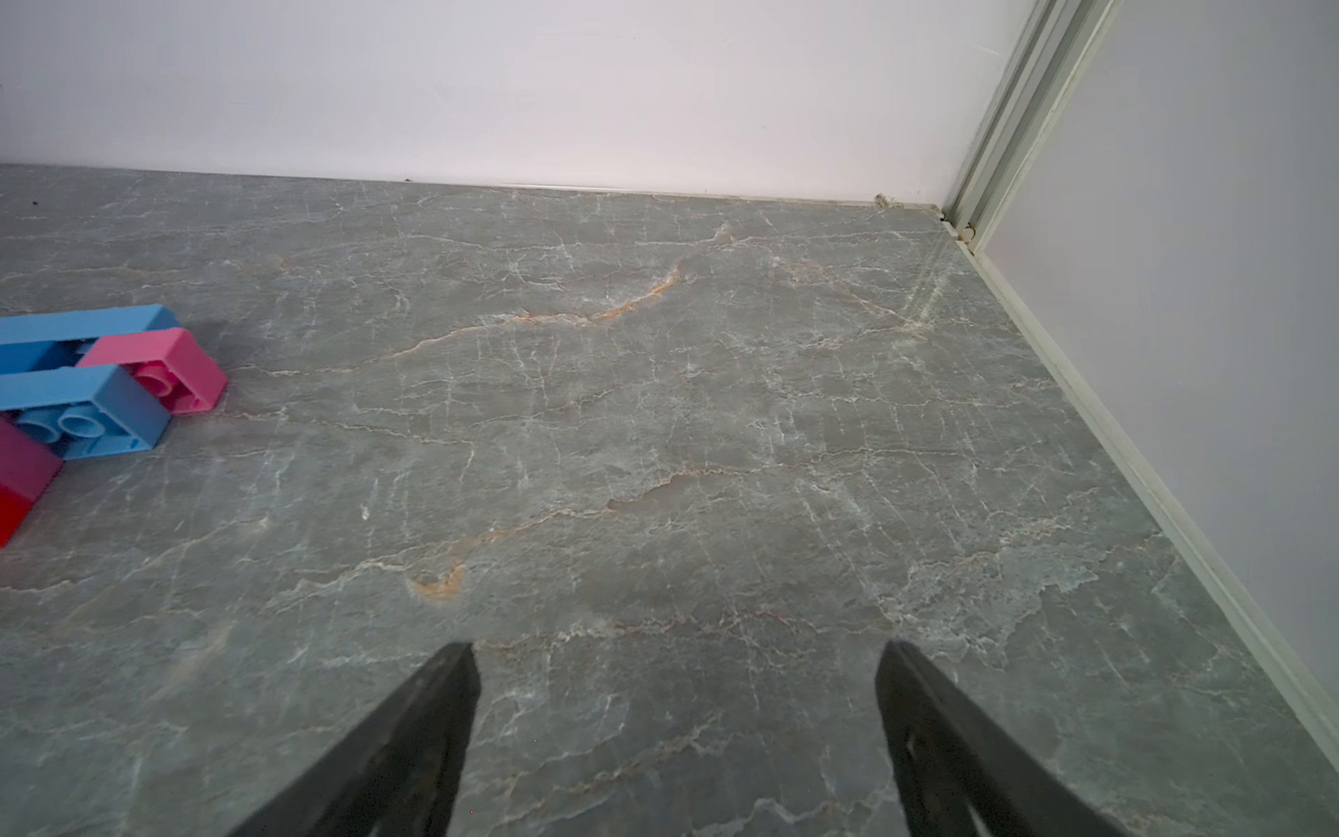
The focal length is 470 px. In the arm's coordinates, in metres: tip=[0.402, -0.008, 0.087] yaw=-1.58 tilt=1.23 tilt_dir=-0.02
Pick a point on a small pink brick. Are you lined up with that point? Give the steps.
Small pink brick: pixel (164, 358)
Where the gripper would land, going straight down: (669, 749)
Error right in the image ≈ -0.219 m
Error up in the image ≈ 0.121 m
Image right, in the arm's axes = (cos(yaw), sin(yaw)) = (cos(-1.58), sin(-1.58)) = (-0.009, -1.000)
Image up, in the arm's axes = (-sin(yaw), cos(yaw)) = (1.000, -0.009)
Move = error right × image right + error up × image up = -0.219 × (-0.009, -1.000) + 0.121 × (1.000, -0.009) = (0.123, 0.218) m
Target = tip + move = (0.402, -0.008) + (0.123, 0.218) = (0.525, 0.210) m
Distance to move = √(0.123² + 0.218²) = 0.250 m
Lined up (within 0.02 m)? 0.250 ≥ 0.02, so no
